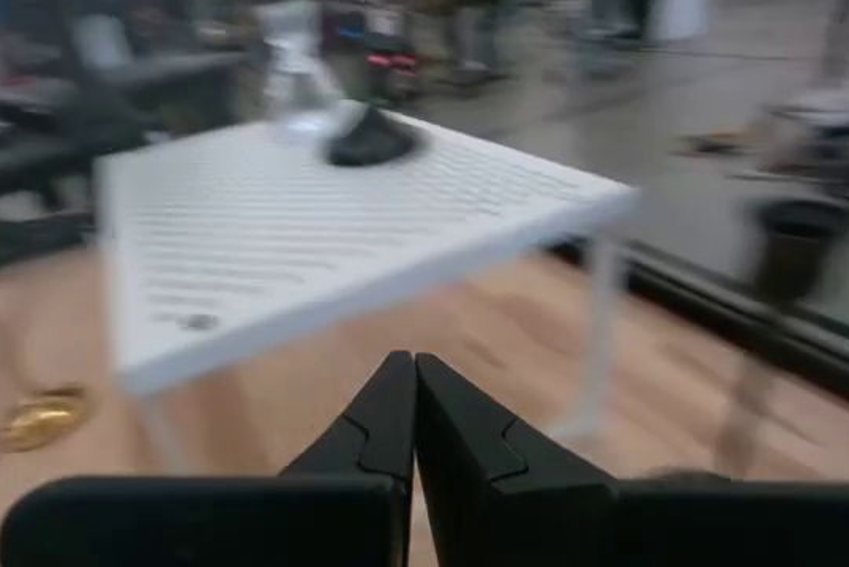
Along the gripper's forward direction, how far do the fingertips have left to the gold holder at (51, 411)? 9.1 in
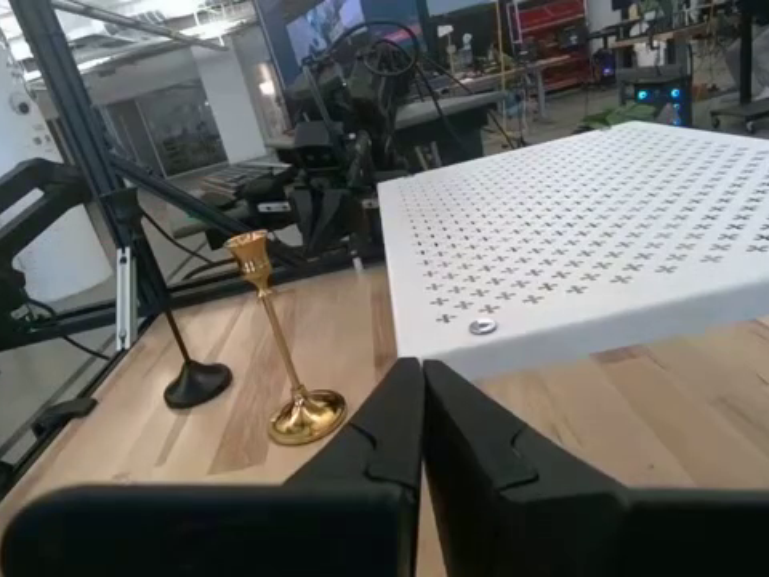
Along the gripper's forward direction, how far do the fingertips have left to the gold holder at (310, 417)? 10.4 in
